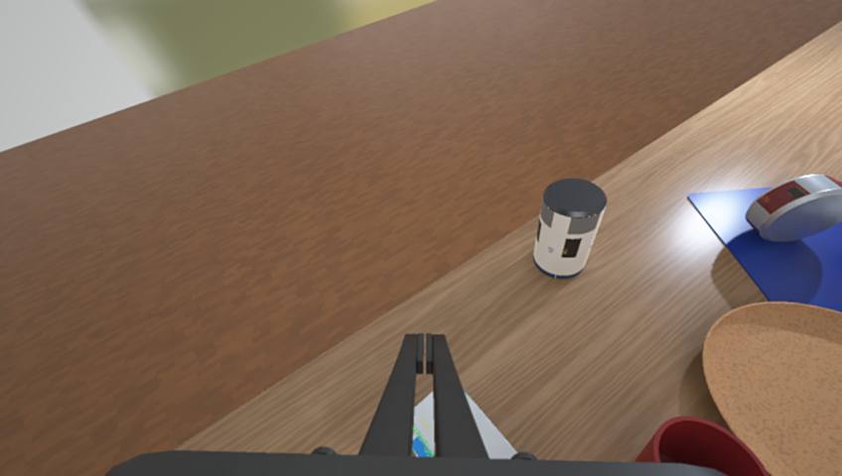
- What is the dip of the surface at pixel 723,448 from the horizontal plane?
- 82 deg
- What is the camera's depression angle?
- 46 deg
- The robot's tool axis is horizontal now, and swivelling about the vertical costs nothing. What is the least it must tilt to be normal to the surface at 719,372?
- 68 deg
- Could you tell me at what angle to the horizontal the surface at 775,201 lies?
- 61 deg
